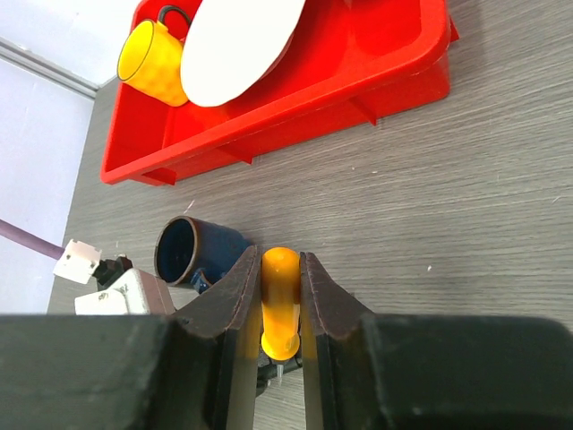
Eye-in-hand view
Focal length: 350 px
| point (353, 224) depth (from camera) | 29cm |
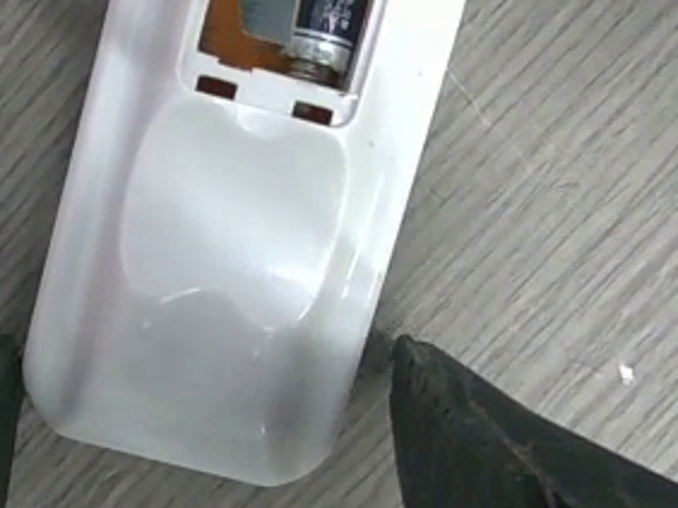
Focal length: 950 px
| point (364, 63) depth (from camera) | 13cm |
